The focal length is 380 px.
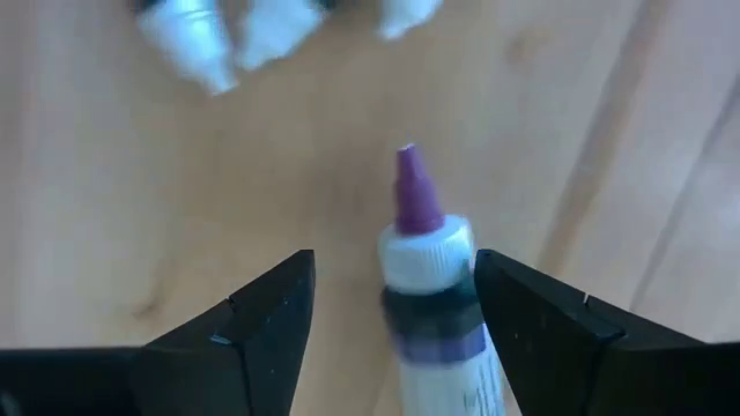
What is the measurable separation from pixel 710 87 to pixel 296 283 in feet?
0.493

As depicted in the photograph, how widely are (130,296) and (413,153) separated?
0.110 m

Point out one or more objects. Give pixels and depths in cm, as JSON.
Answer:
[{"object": "purple-tipped bottle", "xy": [427, 272], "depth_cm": 10.5}]

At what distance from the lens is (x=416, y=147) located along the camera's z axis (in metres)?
0.125

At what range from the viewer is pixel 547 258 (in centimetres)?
13.9

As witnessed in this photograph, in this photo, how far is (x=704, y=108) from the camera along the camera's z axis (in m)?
0.128

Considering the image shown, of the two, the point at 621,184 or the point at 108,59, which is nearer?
the point at 108,59

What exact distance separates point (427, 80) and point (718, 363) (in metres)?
0.099

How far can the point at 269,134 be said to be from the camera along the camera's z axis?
0.121 meters

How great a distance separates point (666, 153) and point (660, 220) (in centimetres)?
2.5

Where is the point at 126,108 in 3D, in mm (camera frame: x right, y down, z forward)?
(-75, -31, 115)

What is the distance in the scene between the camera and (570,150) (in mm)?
129

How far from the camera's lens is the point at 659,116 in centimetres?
12.8

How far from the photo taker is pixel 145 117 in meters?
0.116

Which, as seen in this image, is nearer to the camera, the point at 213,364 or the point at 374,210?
the point at 213,364

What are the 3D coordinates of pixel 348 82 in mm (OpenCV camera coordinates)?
(-6, -39, 118)

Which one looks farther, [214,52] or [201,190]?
[201,190]

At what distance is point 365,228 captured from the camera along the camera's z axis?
0.431 feet
